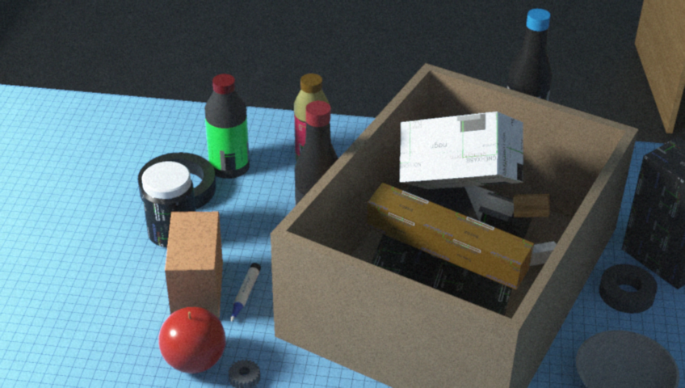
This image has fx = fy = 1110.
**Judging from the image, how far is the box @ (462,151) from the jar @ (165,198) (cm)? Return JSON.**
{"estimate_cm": 39}

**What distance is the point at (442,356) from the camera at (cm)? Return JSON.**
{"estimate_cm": 123}

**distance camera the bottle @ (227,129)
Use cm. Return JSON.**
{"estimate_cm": 154}

